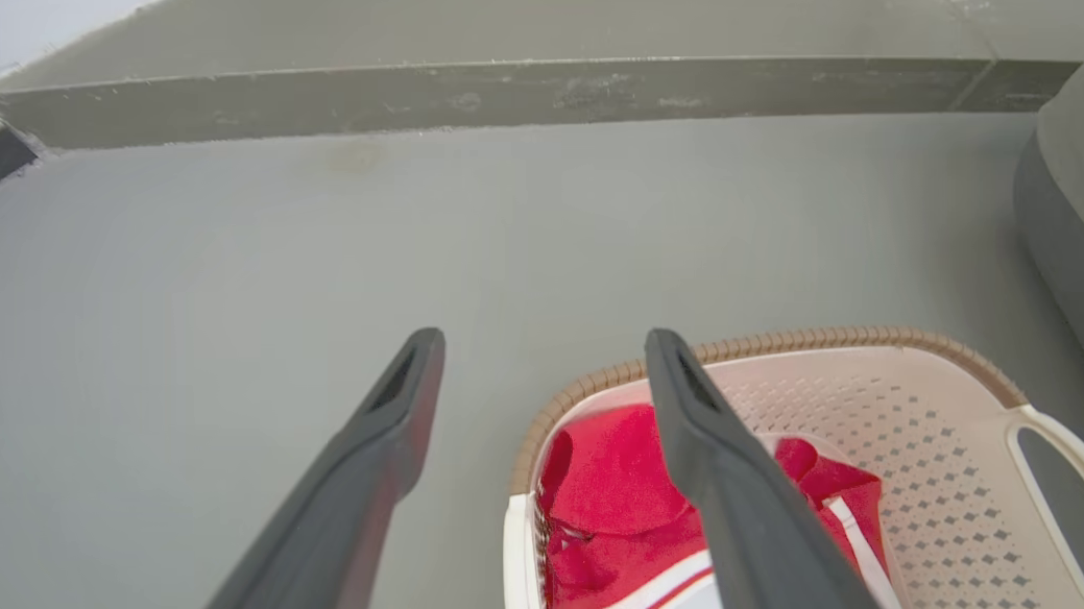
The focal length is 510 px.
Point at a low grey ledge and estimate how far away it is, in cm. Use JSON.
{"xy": [405, 97], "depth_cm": 49.7}
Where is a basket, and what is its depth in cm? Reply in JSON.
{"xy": [906, 408], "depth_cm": 31.6}
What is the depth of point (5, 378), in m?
0.400
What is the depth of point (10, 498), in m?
0.358
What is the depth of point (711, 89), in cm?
51.7
